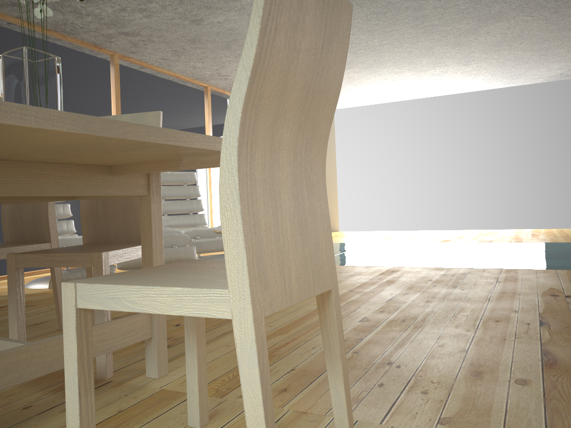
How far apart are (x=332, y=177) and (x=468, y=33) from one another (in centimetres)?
467

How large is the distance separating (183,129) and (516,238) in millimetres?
4782

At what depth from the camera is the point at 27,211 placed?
247cm

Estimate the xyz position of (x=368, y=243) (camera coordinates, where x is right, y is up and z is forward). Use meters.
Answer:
(1.13, -0.61, 6.75)

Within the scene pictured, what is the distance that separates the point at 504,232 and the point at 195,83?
5360mm

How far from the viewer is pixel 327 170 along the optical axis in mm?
9971

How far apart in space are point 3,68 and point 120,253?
77cm

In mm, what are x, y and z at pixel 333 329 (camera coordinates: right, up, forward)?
(106, -286, 1085)

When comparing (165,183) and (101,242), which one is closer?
(101,242)

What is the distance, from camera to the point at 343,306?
108 inches

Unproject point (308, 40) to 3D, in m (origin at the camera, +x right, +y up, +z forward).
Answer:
(0.04, 0.30, 0.94)

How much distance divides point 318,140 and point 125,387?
110cm

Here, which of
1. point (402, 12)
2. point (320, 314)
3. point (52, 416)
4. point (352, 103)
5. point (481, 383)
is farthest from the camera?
point (352, 103)

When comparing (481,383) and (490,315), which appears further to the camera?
(490,315)

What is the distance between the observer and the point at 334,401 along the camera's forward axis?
3.57 feet

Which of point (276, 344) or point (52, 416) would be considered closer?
point (52, 416)

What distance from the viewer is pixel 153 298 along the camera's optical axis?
0.90 meters

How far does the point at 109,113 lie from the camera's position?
5.71m

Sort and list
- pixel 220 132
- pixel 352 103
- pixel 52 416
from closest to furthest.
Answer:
pixel 52 416
pixel 220 132
pixel 352 103

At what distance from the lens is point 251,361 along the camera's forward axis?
81cm

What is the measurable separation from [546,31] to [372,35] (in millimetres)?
2018

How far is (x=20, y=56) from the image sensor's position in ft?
4.14

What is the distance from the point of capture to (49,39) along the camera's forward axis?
503 centimetres
